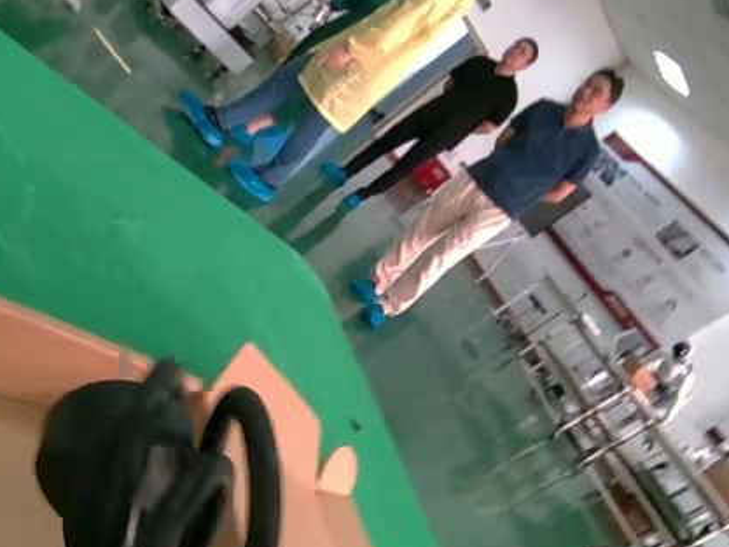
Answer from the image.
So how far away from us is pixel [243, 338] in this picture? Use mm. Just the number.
555
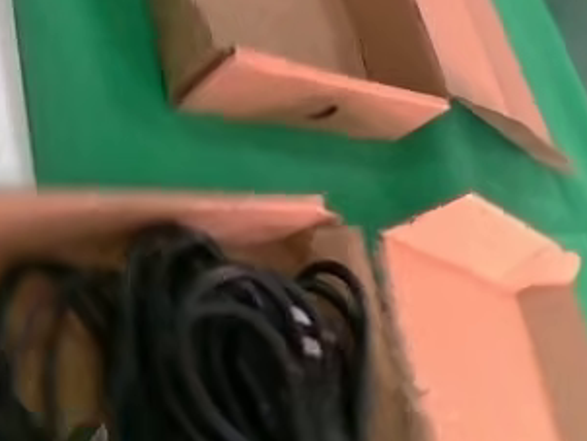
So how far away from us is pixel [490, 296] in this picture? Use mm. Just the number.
491
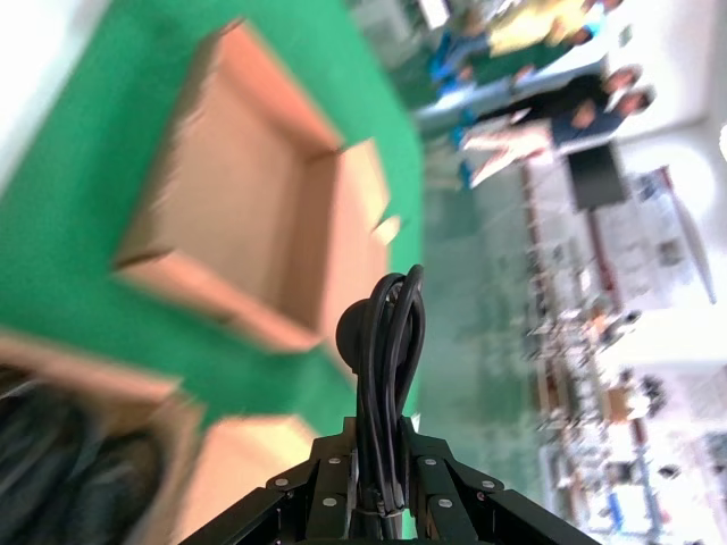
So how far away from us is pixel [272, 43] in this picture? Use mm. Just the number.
538
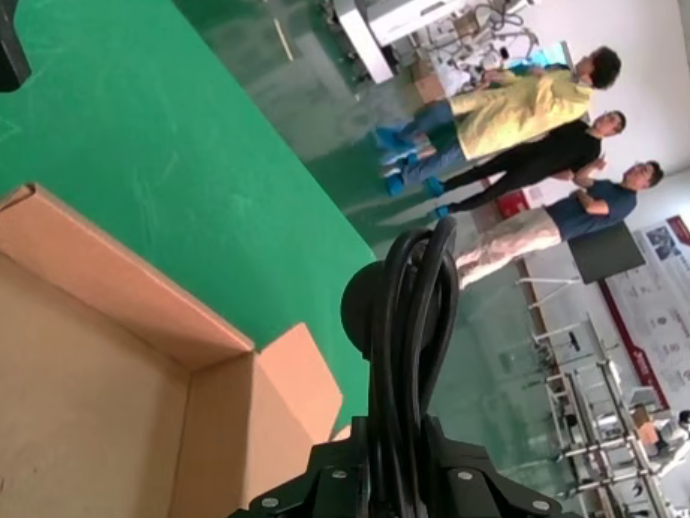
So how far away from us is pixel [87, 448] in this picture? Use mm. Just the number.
330
